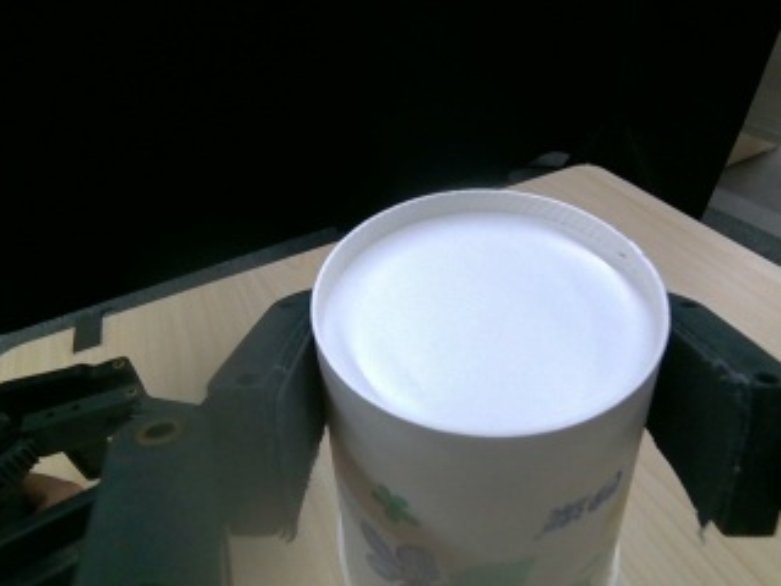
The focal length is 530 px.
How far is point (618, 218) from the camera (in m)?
0.505
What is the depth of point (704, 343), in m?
0.080
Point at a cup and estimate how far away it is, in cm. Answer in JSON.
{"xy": [491, 311], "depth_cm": 8.5}
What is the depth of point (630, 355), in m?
0.078
